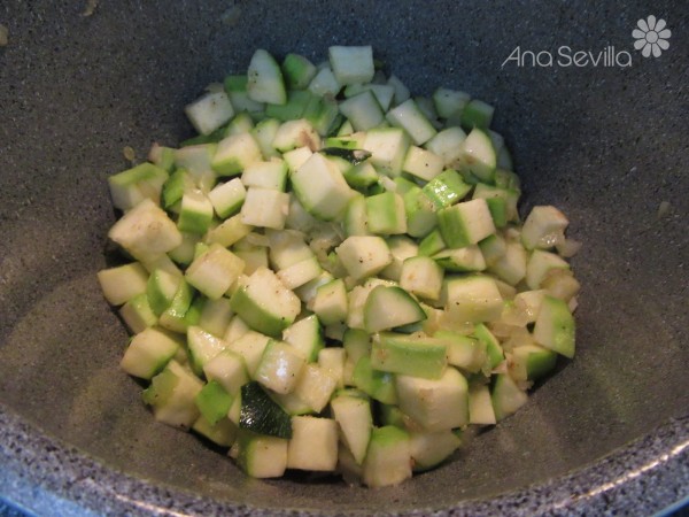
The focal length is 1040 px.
The zucchini cube at (x=435, y=400) width? Answer in a sentence. -> It measures about 21 millimeters.
The pile of chopped vegetable width? Answer in a sentence. -> It measures about 170 millimeters.
what is distance of the zucchini cube at (x=435, y=400) to the camera
Tell me briefly. -> Approximately 339 millimeters.
